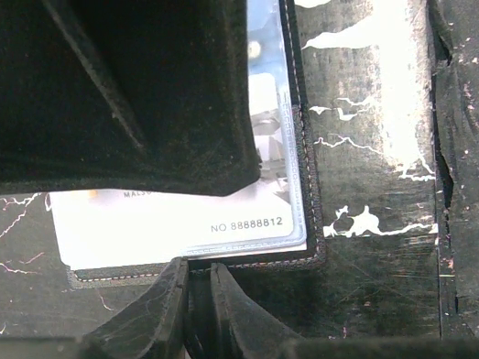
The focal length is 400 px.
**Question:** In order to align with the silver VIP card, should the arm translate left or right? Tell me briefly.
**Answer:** Left, as far as I can tell.

